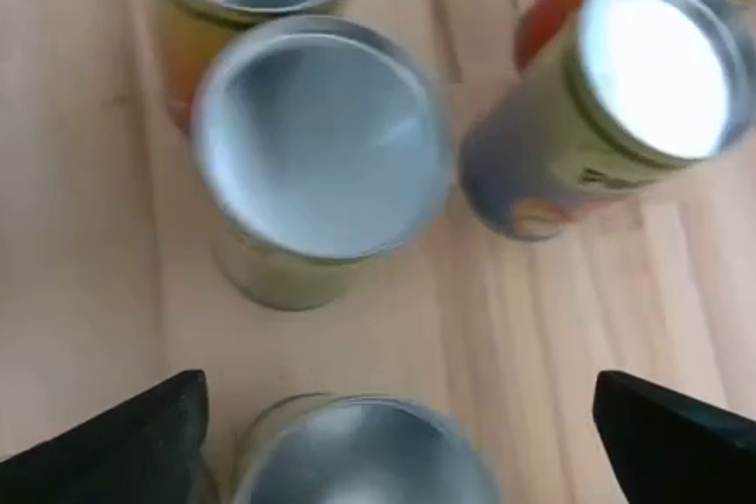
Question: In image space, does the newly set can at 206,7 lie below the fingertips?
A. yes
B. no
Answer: B. no

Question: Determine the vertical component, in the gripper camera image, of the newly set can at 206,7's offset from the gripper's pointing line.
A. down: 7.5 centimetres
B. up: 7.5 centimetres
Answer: B. up: 7.5 centimetres

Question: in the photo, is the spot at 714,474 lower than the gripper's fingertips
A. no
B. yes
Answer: B. yes

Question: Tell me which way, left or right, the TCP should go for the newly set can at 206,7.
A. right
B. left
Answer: B. left

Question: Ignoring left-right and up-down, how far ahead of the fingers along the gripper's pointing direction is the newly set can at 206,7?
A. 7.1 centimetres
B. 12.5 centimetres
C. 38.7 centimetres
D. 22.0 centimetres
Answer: A. 7.1 centimetres

